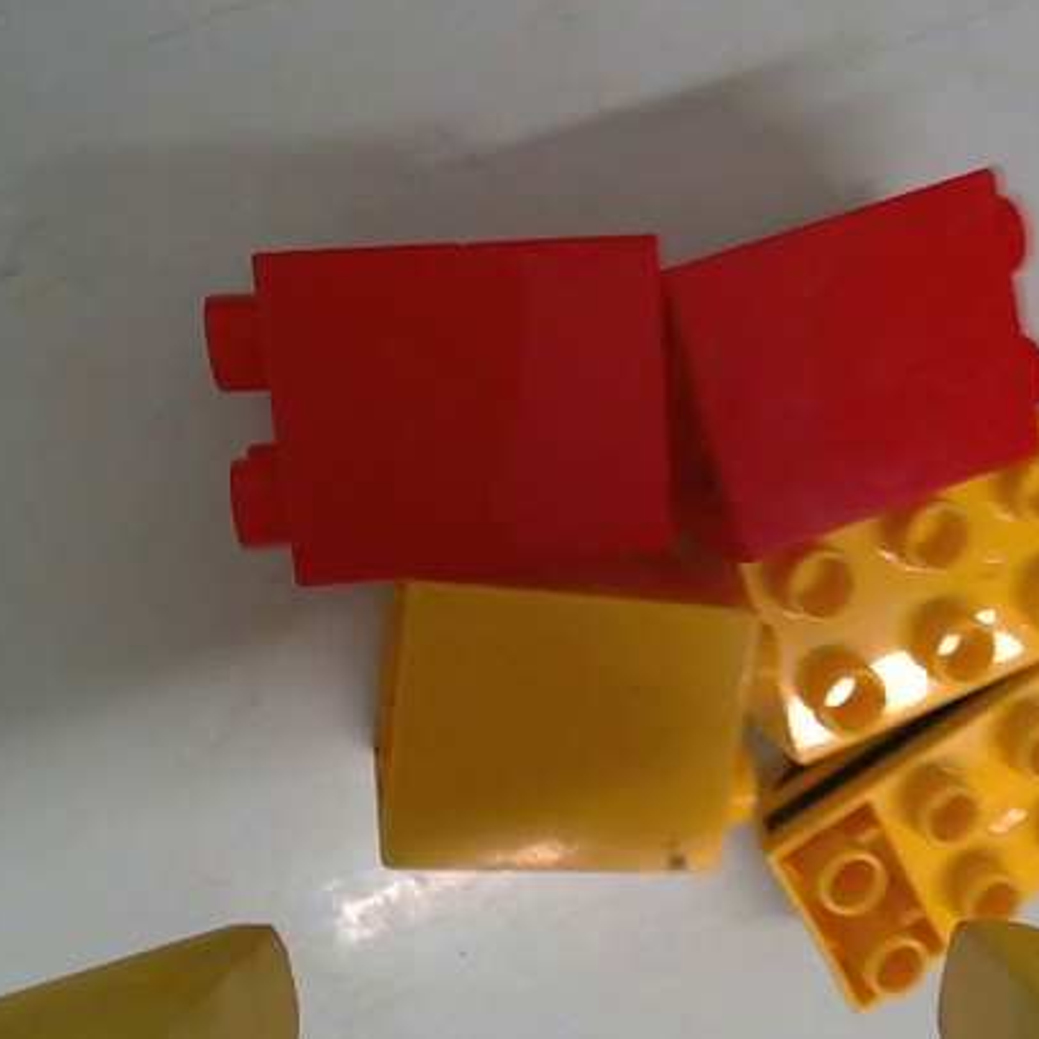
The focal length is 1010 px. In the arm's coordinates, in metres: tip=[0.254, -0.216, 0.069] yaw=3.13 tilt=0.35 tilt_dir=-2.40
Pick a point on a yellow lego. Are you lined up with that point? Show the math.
Yellow lego: pixel (556, 730)
Spot straight below the gripper: (571, 882)
Error right in the picture ≈ -0.001 m
Error up in the picture ≈ 0.018 m
Picture right, in the arm's axes = (cos(yaw), sin(yaw)) = (cos(3.13), sin(3.13)) = (-1.000, 0.012)
Picture up, in the arm's axes = (-sin(yaw), cos(yaw)) = (-0.012, -1.000)
Move = error right * picture right + error up * picture up = -0.001 * (-1.000, 0.012) + 0.018 * (-0.012, -1.000) = (0.001, -0.018) m
Goal = tip + move = (0.254, -0.216) + (0.001, -0.018) = (0.255, -0.234) m
Length of the move = sqrt(0.001^2 + (-0.018)^2) = 0.018 m
Lined up (within 0.02 m)? 0.018 < 0.02, so yes
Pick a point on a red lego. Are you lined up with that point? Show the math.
Red lego: pixel (858, 372)
Spot straight below the gripper: (571, 882)
Error right in the picture ≈ 0.031 m
Error up in the picture ≈ 0.054 m
Picture right, in the arm's axes = (cos(yaw), sin(yaw)) = (cos(3.13), sin(3.13)) = (-1.000, 0.012)
Picture up, in the arm's axes = (-sin(yaw), cos(yaw)) = (-0.012, -1.000)
Move = error right * picture right + error up * picture up = 0.031 * (-1.000, 0.012) + 0.054 * (-0.012, -1.000) = (-0.032, -0.054) m
Goal = tip + move = (0.254, -0.216) + (-0.032, -0.054) = (0.222, -0.270) m
Length of the move = sqrt((-0.032)^2 + (-0.054)^2) = 0.063 m
Lined up (within 0.02 m)? 0.063 >= 0.02, so no
